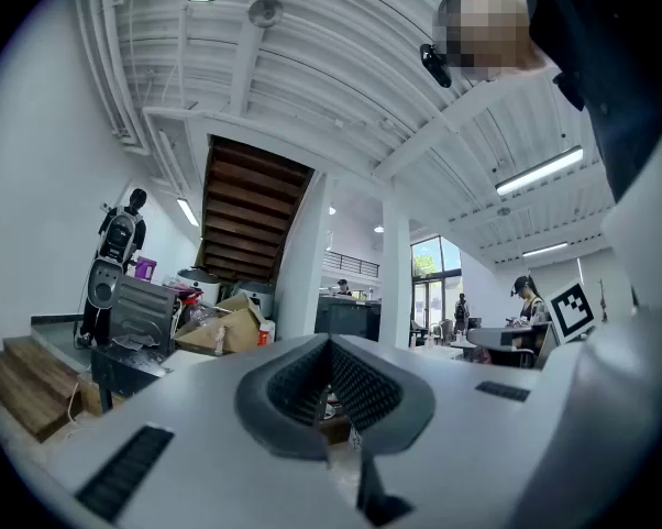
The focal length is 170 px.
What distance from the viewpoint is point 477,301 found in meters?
4.727

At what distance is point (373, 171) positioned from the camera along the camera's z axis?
1.781 metres

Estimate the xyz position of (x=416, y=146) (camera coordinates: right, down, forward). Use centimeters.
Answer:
(85.1, -115.4, 131.6)

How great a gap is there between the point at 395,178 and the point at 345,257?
546.4 cm

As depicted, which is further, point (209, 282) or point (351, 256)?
point (351, 256)

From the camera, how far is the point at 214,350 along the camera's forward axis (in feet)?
2.643

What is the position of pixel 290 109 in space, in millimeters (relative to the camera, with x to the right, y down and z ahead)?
(-372, -1451, 1167)

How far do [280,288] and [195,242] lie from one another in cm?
322.1

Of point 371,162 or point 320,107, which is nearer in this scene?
point 320,107

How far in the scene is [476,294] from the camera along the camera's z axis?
483.0 centimetres

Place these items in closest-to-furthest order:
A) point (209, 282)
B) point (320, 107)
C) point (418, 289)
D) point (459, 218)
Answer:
point (320, 107) < point (209, 282) < point (459, 218) < point (418, 289)

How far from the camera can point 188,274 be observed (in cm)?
148.2

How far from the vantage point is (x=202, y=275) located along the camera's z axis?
5.164 ft

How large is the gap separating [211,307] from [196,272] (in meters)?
0.745

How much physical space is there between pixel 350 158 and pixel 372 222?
527.8cm

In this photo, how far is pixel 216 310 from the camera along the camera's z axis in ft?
3.755

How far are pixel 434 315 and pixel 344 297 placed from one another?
21.673 feet

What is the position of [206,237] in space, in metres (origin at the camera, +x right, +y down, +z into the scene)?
(-1.894, -0.401, 2.139)

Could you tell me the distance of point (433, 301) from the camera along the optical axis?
21.337 ft

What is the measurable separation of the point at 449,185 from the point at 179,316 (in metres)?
3.204

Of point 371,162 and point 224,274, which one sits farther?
point 224,274

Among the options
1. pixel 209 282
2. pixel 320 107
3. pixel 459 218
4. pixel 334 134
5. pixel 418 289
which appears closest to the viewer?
pixel 320 107

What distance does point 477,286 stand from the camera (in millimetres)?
4838
